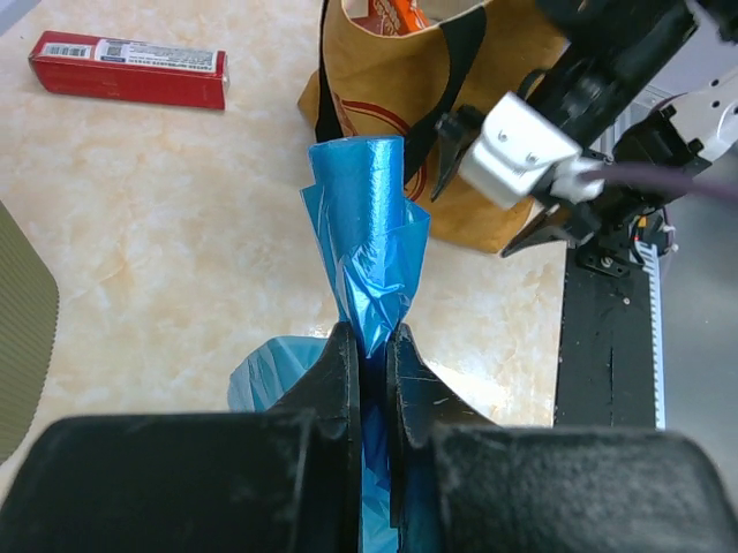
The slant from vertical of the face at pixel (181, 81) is 10 degrees.
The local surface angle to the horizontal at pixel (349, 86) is 87 degrees.
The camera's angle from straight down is 29 degrees.
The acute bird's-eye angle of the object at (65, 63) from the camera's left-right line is 3 degrees.
